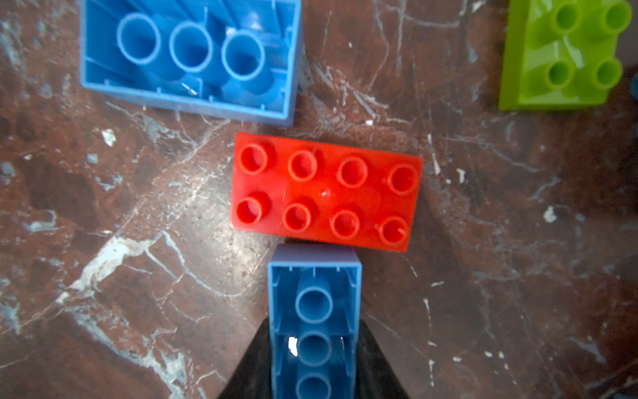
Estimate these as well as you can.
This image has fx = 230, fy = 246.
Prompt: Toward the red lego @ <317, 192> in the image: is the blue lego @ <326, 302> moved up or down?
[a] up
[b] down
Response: a

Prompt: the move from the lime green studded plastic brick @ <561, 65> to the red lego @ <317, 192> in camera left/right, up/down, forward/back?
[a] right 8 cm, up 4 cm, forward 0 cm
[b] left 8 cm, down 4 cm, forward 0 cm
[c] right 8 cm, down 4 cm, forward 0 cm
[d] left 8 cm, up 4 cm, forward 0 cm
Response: b

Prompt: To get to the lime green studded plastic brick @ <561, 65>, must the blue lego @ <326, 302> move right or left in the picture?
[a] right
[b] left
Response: a

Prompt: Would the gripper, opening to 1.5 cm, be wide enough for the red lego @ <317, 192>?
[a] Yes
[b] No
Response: b

